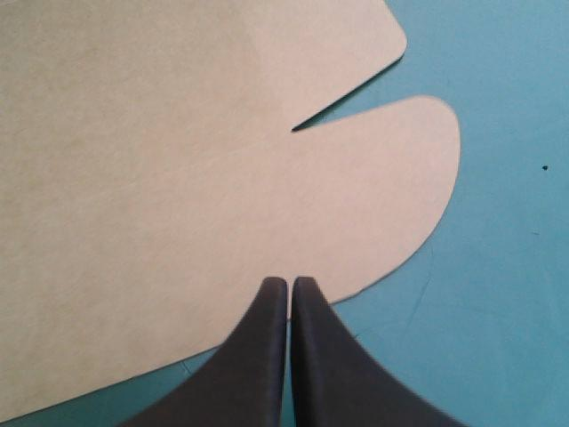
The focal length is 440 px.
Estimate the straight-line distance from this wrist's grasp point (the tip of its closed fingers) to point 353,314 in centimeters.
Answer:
10.0

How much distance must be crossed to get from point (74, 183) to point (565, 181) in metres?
0.26

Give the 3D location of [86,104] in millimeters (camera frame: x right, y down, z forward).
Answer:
(-109, -49, 245)

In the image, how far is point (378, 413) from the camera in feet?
0.20

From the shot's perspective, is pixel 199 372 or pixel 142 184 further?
pixel 142 184

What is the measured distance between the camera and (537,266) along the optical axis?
0.733ft

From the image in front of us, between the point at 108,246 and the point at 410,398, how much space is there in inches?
7.15

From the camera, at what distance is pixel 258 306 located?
0.10 metres

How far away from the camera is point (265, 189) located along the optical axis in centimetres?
23.0

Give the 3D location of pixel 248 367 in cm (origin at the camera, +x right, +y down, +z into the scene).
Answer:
(-0.6, 3.0, 7.6)

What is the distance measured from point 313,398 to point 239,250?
15.3cm

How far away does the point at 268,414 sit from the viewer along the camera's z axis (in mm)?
61

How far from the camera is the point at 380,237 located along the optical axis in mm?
224

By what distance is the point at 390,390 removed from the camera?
69mm

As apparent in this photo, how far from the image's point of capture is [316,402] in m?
0.07

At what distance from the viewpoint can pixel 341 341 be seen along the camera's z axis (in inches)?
3.39

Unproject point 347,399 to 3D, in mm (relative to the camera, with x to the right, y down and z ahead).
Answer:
(10, 31, 66)

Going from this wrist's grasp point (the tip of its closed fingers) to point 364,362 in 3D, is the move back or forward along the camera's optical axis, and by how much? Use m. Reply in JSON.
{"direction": "back", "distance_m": 0.044}

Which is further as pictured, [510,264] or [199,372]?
[510,264]

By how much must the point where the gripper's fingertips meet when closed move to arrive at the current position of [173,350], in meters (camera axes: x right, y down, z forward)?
(-0.051, 0.039, 0.078)

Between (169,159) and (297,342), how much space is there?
0.525 feet

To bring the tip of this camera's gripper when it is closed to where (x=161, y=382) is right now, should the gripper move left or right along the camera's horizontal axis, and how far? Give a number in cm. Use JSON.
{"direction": "left", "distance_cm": 5.6}

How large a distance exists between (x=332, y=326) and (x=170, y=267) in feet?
0.45

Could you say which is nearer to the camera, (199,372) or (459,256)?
(199,372)

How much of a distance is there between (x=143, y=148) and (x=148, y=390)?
11.9 cm
